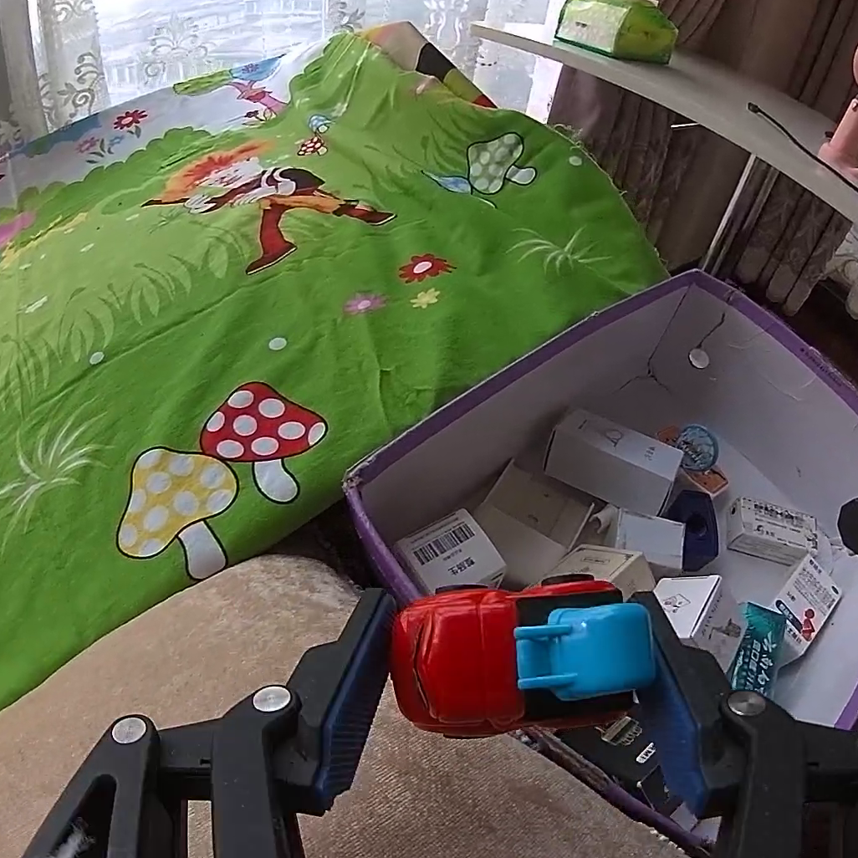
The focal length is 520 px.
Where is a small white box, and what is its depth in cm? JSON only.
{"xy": [606, 458], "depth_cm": 32.0}
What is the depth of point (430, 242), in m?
0.33
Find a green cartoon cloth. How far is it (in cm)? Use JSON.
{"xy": [132, 353], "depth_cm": 23.9}
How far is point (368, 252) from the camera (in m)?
0.31
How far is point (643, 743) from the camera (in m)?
0.20
